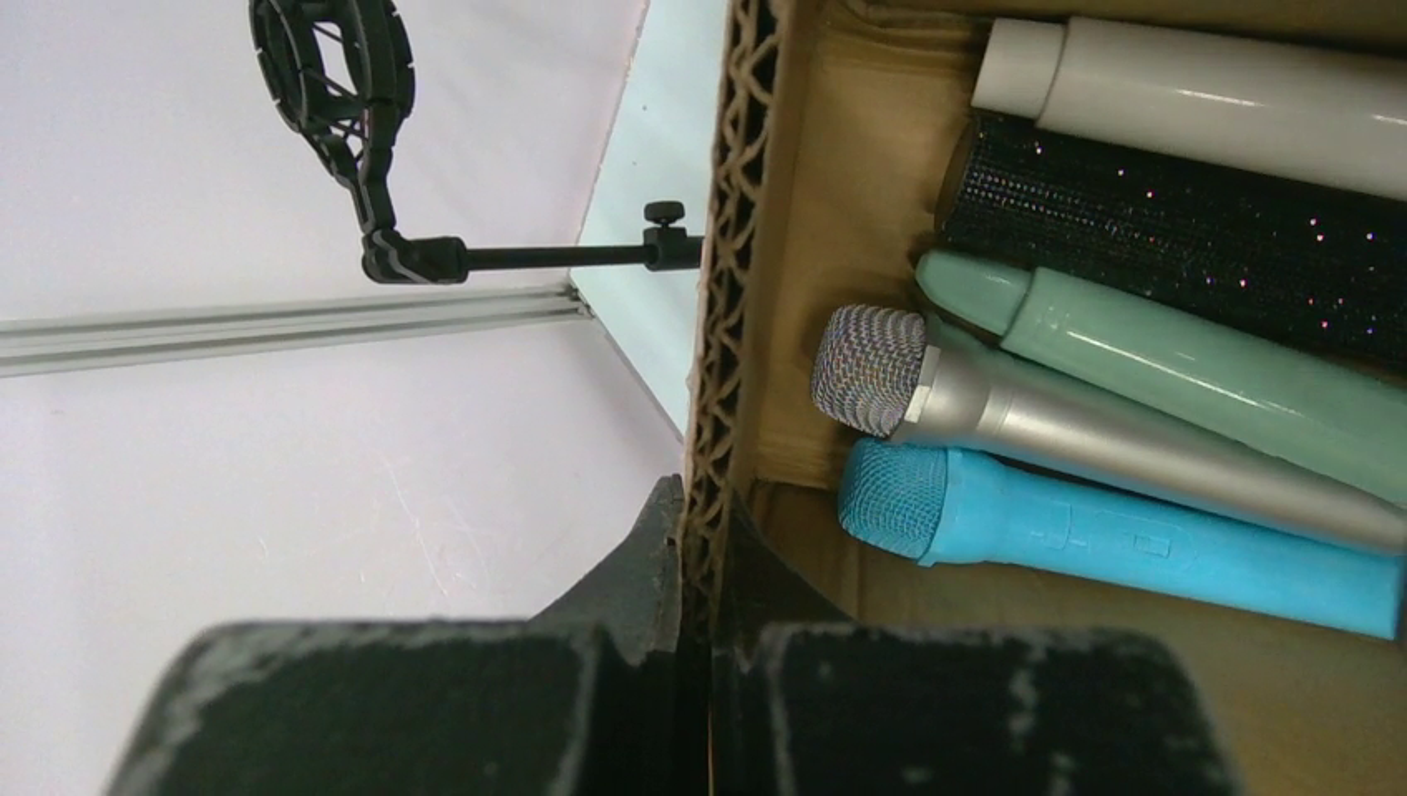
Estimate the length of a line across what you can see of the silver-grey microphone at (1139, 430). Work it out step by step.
Physical span ≈ 13.3 cm
Endpoints: (819, 356), (1315, 472)
Span in pixels = √((1315 − 819)² + (472 − 356)²) = 509 px
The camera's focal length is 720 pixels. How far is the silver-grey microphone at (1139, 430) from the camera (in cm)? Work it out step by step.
Depth = focal length × physical span / span in pixels = 720 × 13.3 / 509 = 18.8 cm
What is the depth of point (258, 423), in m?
0.583
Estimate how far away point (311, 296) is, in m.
0.648
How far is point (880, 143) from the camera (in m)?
0.196
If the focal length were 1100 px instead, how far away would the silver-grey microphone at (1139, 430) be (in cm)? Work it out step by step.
Depth = focal length × physical span / span in pixels = 1100 × 13.3 / 509 = 28.7 cm
